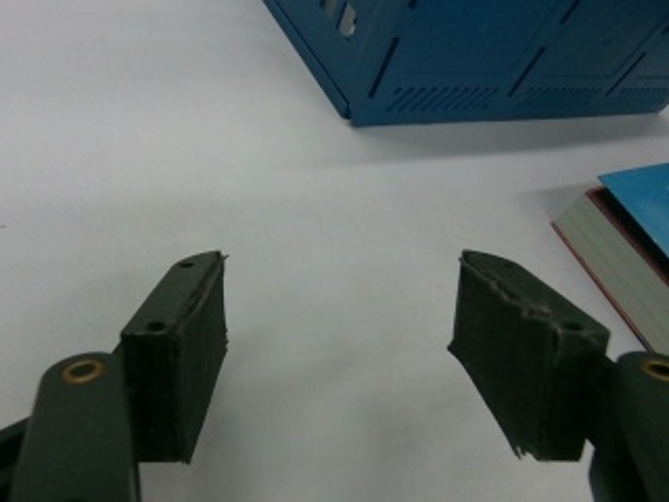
Question: How far away from the viewer does point <300, 316> sit?
Answer: 13.1 centimetres

Question: In terms of distance to the camera, which is greater: point <523, 197> or point <72, 283>?
Answer: point <523, 197>

Question: I want to know how far point <251, 51> is from the camera.
Answer: 20.8 centimetres

Question: Say which is more distant from the camera: point <270, 249> or point <99, 78>.
Answer: point <99, 78>

Question: Let me check the distance from point <251, 51> to point <300, 316>.
Answer: 13.8 centimetres

